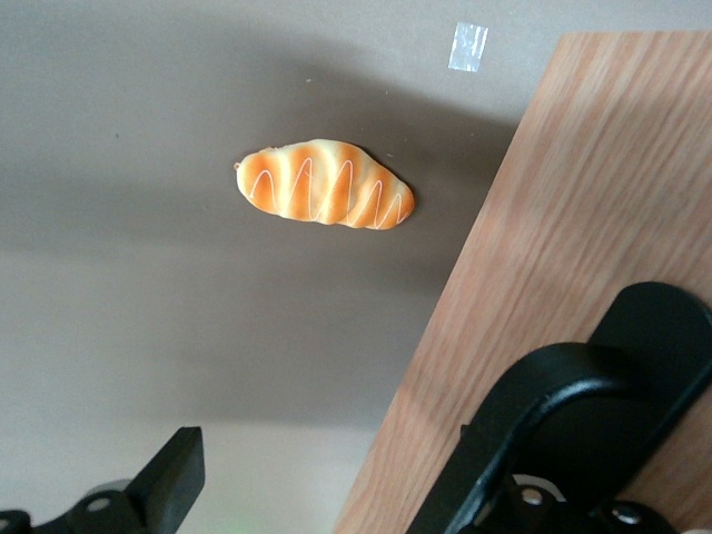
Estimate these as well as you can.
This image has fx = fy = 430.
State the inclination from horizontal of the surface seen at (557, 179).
Approx. 85°
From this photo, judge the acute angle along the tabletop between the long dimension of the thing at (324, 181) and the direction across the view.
Approx. 14°
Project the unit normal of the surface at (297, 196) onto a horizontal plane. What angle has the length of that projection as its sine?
Approx. 5°
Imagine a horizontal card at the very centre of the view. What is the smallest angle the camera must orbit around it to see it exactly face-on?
Approx. 30°
